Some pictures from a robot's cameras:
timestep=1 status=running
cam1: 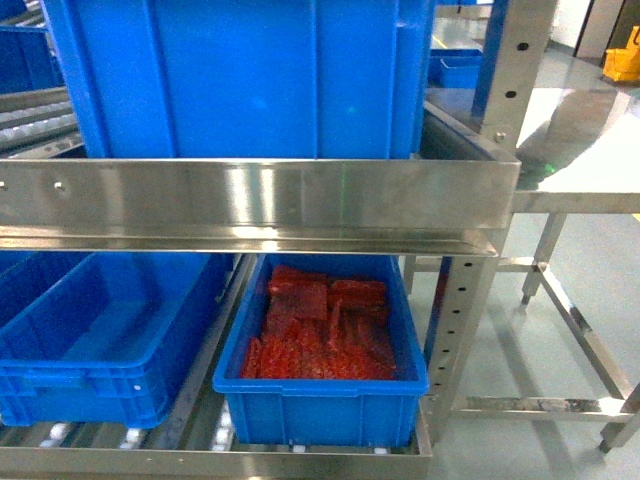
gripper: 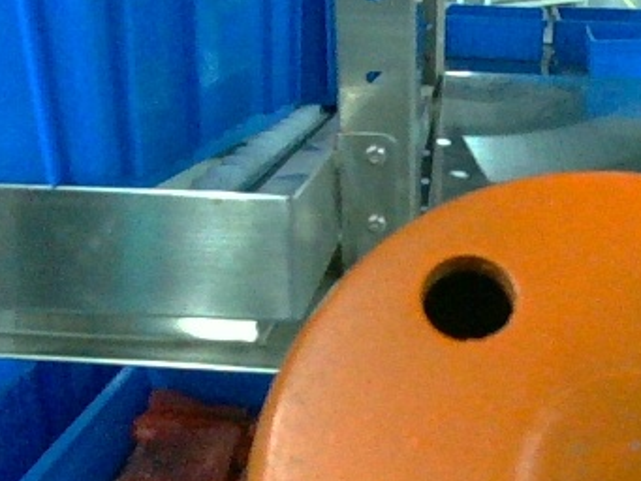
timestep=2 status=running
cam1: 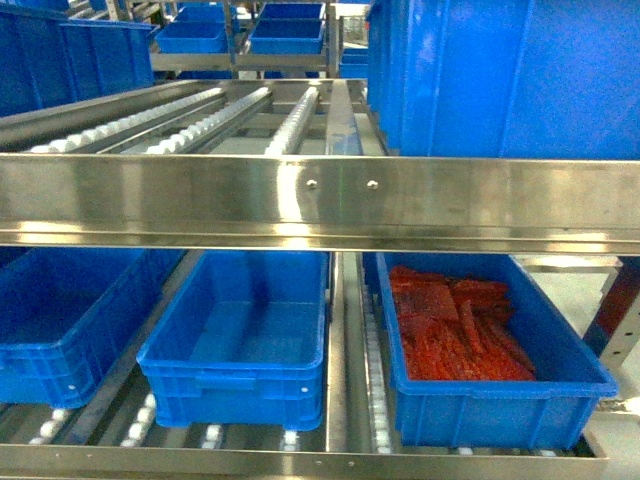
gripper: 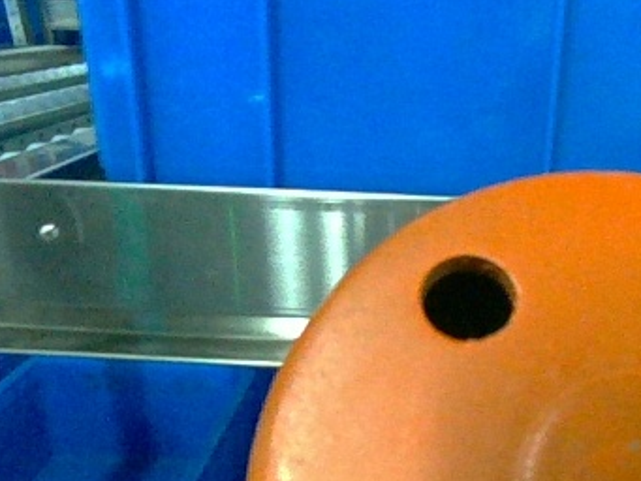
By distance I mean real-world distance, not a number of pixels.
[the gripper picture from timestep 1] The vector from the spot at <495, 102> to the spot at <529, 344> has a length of 1022 mm.
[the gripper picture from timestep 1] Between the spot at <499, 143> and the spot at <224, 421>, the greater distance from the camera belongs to the spot at <224, 421>.
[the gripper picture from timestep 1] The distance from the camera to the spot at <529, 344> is 73 mm.
